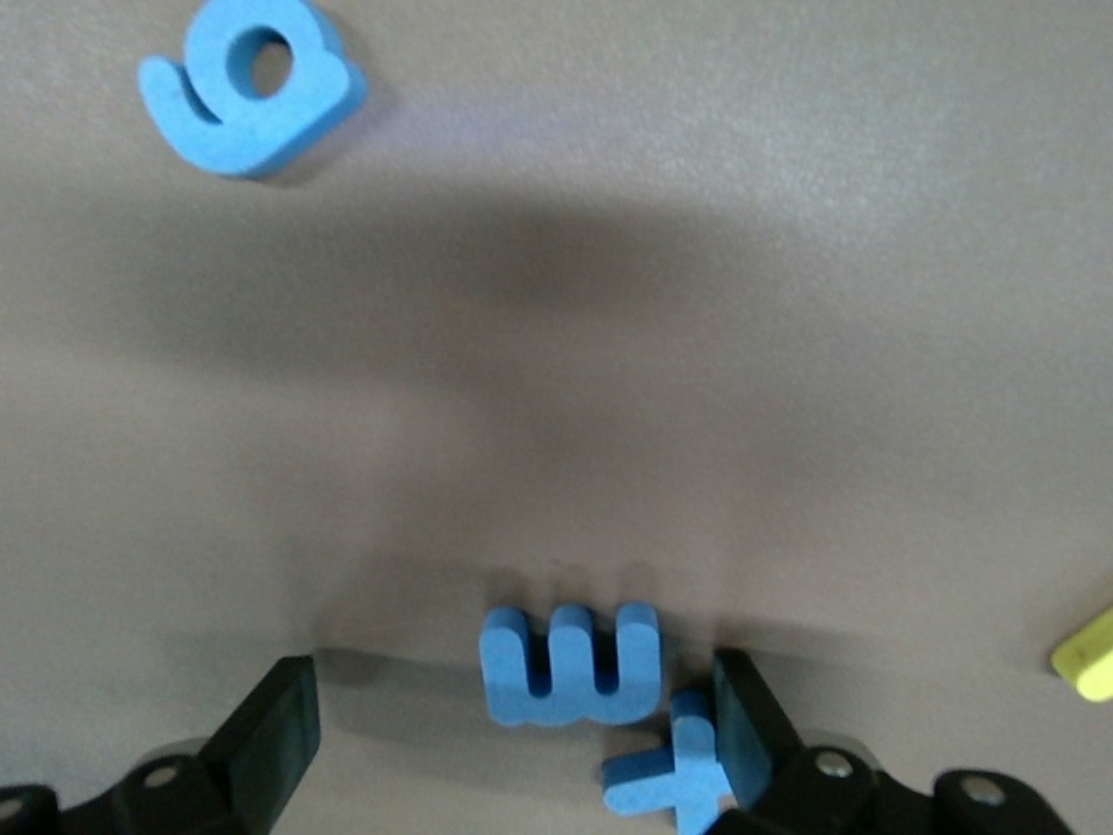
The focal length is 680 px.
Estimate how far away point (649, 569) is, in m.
0.135
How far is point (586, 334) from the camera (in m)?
0.122
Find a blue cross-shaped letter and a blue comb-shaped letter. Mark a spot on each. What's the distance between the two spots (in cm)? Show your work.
Blue cross-shaped letter: pixel (670, 773), depth: about 14.1 cm
Blue comb-shaped letter: pixel (573, 665), depth: about 13.3 cm
Gap in the image plane: about 3.4 cm
Depth gap = 14.1 - 13.3 = 0.8 cm
Straight-line distance = sqrt(gap in the image plane^2 + depth gap^2) = sqrt(3.4^2 + 0.8^2) = 3.5 cm
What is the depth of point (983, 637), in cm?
13.4
